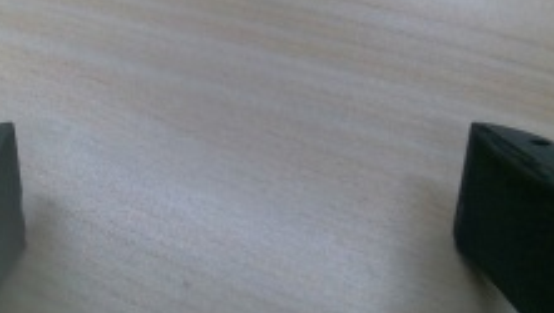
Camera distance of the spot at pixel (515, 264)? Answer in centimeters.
Around 8.4 centimeters.
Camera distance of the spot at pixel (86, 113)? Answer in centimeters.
Around 11.2 centimeters.
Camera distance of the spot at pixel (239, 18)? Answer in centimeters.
Around 12.8 centimeters.
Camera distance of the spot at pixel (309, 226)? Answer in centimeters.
Around 10.9 centimeters.
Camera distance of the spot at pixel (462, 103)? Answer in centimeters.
Around 12.5 centimeters.
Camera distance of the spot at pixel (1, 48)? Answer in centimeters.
Around 11.6 centimeters.
